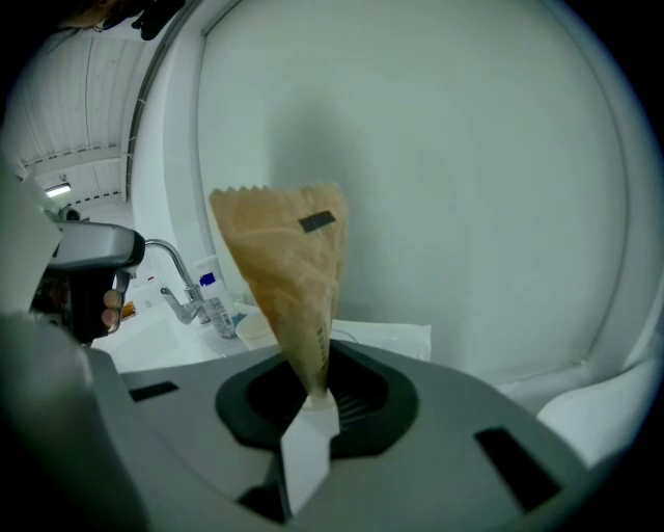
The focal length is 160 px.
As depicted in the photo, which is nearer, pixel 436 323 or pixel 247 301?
pixel 436 323

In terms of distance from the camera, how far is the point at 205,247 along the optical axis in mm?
592

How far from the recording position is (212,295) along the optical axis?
24.7 centimetres

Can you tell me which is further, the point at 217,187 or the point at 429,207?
the point at 217,187

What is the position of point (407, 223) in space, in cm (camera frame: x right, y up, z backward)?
(15.3, 8.0, -28.2)

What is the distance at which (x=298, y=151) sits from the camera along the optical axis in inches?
12.67

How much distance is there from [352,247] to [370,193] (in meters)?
0.121

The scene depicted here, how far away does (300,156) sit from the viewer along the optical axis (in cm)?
32.5

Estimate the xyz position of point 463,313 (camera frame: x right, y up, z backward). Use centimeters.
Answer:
(30.0, -10.8, -27.9)

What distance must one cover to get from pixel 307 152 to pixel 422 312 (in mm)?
453

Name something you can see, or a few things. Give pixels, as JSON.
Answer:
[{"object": "tan paper-wrapped toothbrush", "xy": [285, 271]}]

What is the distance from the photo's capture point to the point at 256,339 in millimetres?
203

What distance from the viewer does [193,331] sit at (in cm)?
34.0

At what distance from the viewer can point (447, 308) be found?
0.958 ft

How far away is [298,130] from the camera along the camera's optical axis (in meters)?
0.304

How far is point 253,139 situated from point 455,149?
0.502 meters

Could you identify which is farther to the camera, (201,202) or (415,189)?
(201,202)

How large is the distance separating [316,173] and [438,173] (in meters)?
0.249
